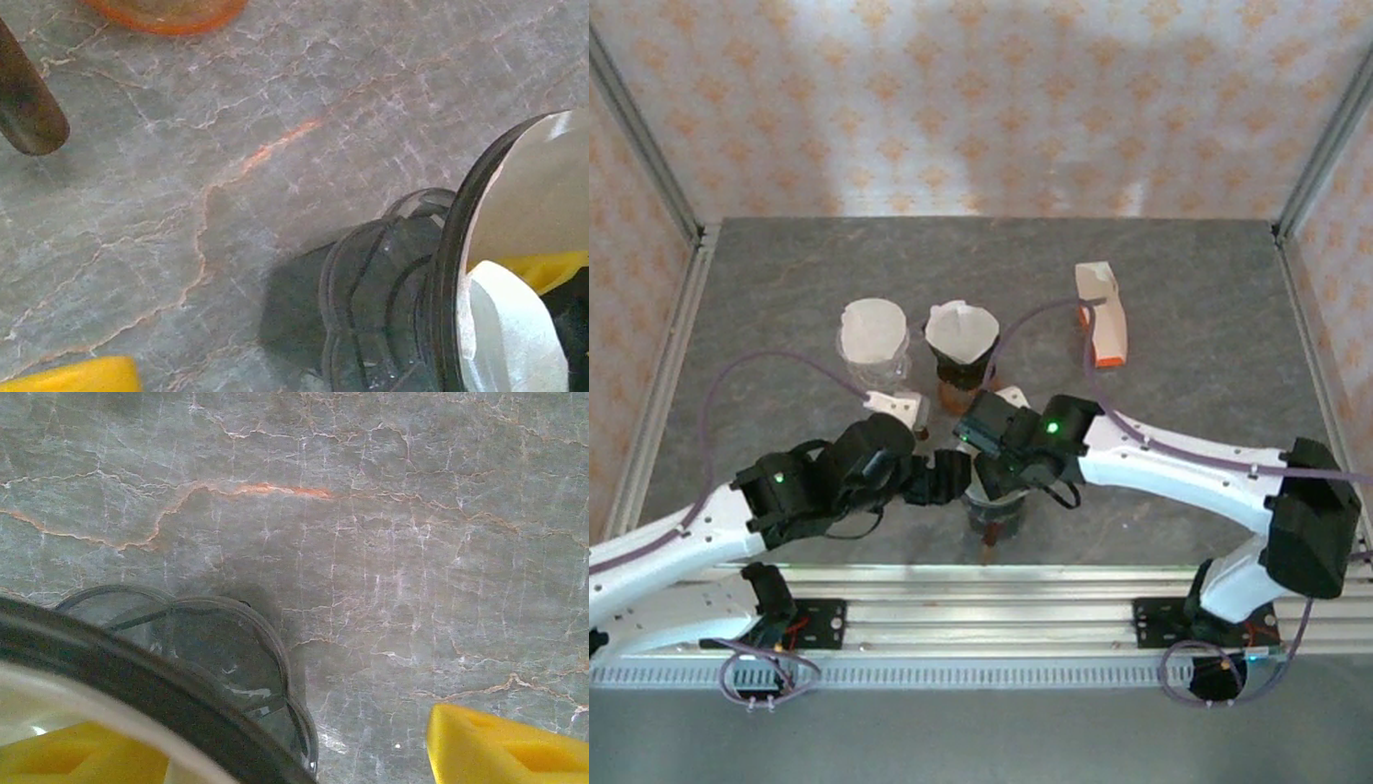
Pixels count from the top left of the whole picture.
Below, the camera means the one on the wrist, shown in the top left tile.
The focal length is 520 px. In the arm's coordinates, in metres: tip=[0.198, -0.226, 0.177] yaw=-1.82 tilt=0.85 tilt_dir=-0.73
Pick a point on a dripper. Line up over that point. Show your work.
Dripper: pixel (376, 320)
Where the gripper would land: (189, 355)
Gap right in the picture ≈ 0.043 m
Gap up in the picture ≈ 0.013 m
Picture right, in the arm's axes = (cos(yaw), sin(yaw)) = (cos(-1.82), sin(-1.82)) = (-0.247, -0.969)
Picture up, in the arm's axes = (-sin(yaw), cos(yaw)) = (0.969, -0.247)
Move = gap right * picture right + gap up * picture up = 0.043 * (-0.247, -0.969) + 0.013 * (0.969, -0.247) = (0.002, -0.045) m
Goal = tip + move = (0.198, -0.226) + (0.002, -0.045) = (0.200, -0.271) m
Length of the move = sqrt(0.002^2 + (-0.045)^2) = 0.045 m
Lined up before the move (within 0.02 m)? 0.045 >= 0.02, so no
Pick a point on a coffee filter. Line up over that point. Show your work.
Coffee filter: pixel (521, 373)
Where the gripper would land: (189, 355)
Gap right in the picture ≈ 0.027 m
Gap up in the picture ≈ 0.001 m
Picture right, in the arm's axes = (cos(yaw), sin(yaw)) = (cos(-1.82), sin(-1.82)) = (-0.247, -0.969)
Picture up, in the arm's axes = (-sin(yaw), cos(yaw)) = (0.969, -0.247)
Move = gap right * picture right + gap up * picture up = 0.027 * (-0.247, -0.969) + 0.001 * (0.969, -0.247) = (-0.006, -0.026) m
Goal = tip + move = (0.198, -0.226) + (-0.006, -0.026) = (0.192, -0.252) m
Length of the move = sqrt((-0.006)^2 + (-0.026)^2) = 0.027 m
Lined up before the move (within 0.02 m)? 0.027 >= 0.02, so no
